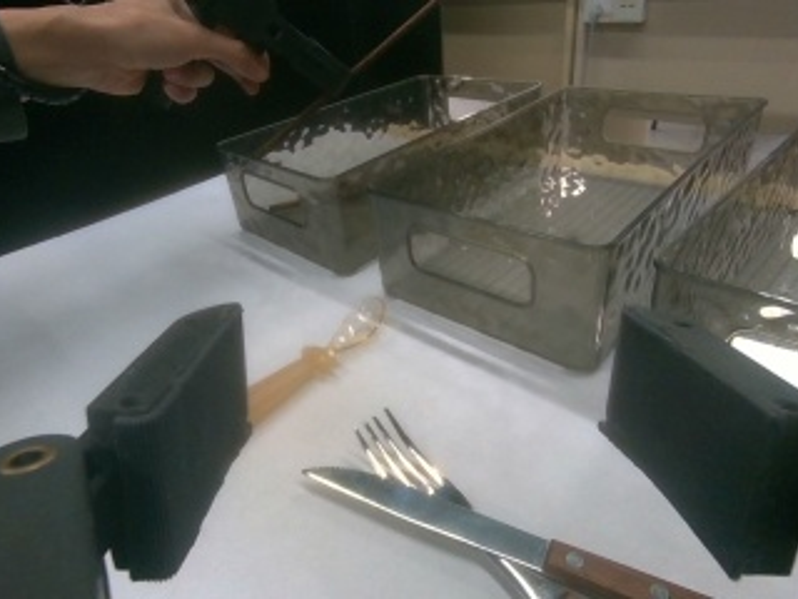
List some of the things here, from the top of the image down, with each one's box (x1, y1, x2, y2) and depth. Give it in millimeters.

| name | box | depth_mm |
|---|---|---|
| gray transparent plastic bin | [219, 75, 541, 275] | 379 |
| gray transparent plastic bin | [372, 87, 766, 369] | 248 |
| silver metal fork | [354, 409, 576, 599] | 256 |
| knife with wooden handle | [304, 467, 706, 599] | 186 |

